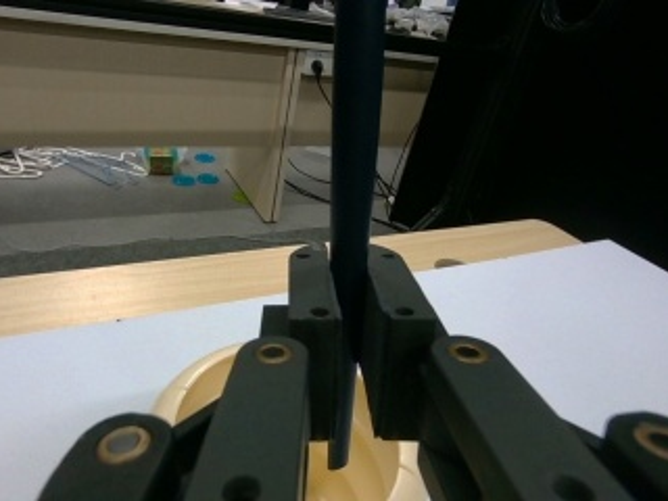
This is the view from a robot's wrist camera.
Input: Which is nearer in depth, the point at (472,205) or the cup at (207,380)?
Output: the cup at (207,380)
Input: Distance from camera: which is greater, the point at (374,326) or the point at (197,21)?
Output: the point at (197,21)
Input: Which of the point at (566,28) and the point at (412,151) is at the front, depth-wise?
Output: the point at (566,28)
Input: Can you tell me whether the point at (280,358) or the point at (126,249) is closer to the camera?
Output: the point at (280,358)
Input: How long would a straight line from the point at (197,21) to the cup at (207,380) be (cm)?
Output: 110.9 centimeters
